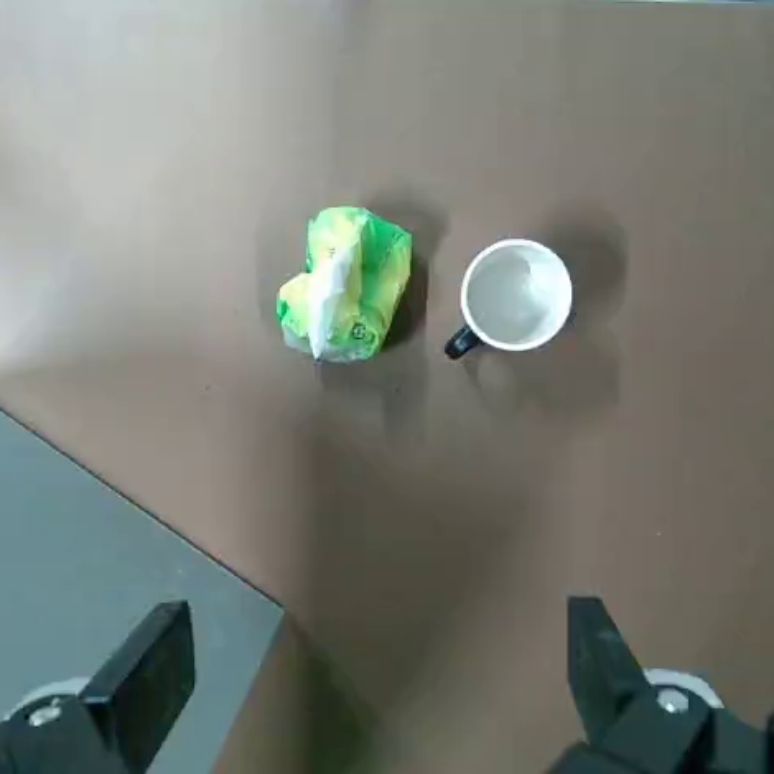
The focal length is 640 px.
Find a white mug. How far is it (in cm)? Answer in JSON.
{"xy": [514, 284], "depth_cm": 62.7}
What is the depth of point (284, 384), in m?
0.64
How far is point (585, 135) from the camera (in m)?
0.62
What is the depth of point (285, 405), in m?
0.64
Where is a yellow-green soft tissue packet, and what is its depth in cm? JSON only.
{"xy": [336, 308], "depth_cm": 55.0}
